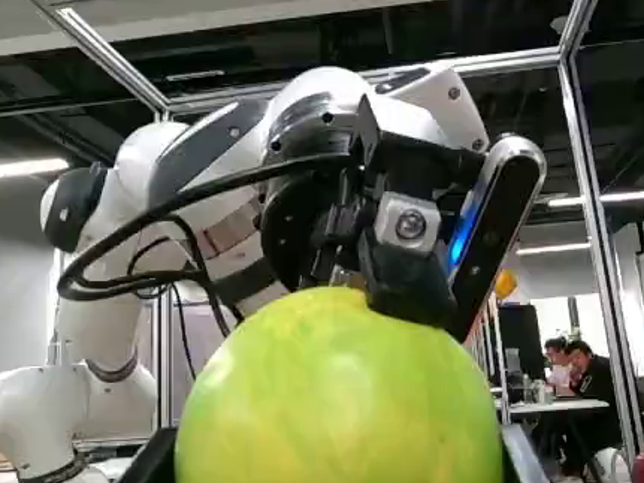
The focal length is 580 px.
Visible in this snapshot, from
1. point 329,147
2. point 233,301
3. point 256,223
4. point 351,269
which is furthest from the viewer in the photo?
point 233,301

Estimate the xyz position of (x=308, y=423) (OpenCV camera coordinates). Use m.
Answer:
(-0.002, 0.035, 0.111)

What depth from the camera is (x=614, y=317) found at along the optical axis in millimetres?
1299

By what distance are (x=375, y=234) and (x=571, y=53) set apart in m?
1.481

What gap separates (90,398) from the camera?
0.819 metres

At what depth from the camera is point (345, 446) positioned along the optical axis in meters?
0.109

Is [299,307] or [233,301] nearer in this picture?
[299,307]

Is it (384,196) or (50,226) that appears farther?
(50,226)

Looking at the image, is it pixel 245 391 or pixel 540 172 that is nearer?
pixel 245 391

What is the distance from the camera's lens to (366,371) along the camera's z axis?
0.117 metres

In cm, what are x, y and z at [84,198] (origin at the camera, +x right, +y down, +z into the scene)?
(-21.3, -3.9, 54.3)

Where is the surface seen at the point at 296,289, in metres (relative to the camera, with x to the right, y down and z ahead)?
(-0.010, 0.021, 0.252)

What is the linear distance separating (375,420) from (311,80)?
0.212 m

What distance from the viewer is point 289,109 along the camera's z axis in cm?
26.8

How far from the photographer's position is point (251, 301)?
1.180ft

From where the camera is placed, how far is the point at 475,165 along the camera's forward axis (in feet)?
0.680

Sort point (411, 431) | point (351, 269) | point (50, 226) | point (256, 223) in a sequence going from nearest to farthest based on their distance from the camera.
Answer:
point (411, 431)
point (351, 269)
point (256, 223)
point (50, 226)

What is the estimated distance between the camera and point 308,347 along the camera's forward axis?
121mm

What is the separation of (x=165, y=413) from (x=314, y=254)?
1.391 metres

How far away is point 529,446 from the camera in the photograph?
123 mm

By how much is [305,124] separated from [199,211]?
11.1 centimetres

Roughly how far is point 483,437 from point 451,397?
0.036 ft

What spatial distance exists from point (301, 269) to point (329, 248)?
0.035 meters
